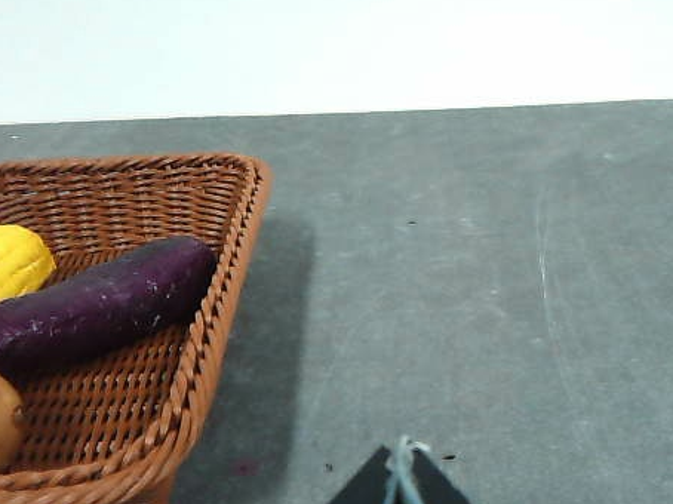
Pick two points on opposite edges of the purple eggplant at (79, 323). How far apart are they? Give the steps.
Physical span ≈ 3.8 cm
Endpoints: (62, 281), (92, 355)
Span in the image = √((92 − 62)² + (355 − 281)²) = 80 px
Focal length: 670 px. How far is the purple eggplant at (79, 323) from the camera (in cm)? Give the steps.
Distance = focal length × physical span / span in the image = 670 × 3.8 / 80 = 31.8 cm
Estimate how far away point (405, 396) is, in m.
0.334
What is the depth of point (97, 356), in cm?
34.1
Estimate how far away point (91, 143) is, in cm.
64.9
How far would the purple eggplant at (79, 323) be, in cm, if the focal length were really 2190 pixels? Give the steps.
Distance = focal length × physical span / span in the image = 2190 × 3.8 / 80 = 104.0 cm
